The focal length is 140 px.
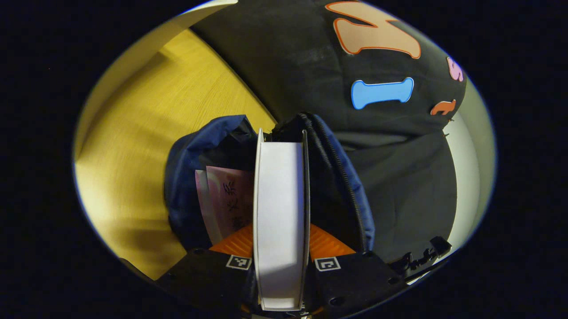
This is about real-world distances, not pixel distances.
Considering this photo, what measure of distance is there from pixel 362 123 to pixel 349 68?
1.129ft

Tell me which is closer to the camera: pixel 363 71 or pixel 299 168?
pixel 299 168

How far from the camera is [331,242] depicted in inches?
3.57

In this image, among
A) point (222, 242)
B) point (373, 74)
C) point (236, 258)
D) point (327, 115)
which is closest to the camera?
point (236, 258)

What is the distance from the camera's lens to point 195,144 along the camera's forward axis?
0.488ft

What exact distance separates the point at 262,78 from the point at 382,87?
16.80 inches

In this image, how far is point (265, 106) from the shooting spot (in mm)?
526

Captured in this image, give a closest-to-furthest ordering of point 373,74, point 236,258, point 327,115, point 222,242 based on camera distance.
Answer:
point 236,258
point 222,242
point 373,74
point 327,115

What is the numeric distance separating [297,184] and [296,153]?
0.029m

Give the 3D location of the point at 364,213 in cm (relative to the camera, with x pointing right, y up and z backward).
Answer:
(6.8, -4.9, -10.1)

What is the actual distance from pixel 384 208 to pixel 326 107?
73.5 centimetres

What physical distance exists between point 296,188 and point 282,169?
0.019 meters

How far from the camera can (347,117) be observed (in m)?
0.550

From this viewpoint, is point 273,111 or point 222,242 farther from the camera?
point 273,111

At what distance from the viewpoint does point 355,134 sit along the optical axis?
674 millimetres

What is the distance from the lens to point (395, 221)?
740mm

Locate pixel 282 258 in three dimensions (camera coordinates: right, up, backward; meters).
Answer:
(-0.001, -0.077, -0.080)

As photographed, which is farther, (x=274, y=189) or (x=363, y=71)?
(x=363, y=71)

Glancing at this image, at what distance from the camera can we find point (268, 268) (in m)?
0.076

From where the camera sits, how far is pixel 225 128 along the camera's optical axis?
0.616ft

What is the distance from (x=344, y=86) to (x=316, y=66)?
13.0cm

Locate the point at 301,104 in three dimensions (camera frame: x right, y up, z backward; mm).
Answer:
(68, 256, -500)

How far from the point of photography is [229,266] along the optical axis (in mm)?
57
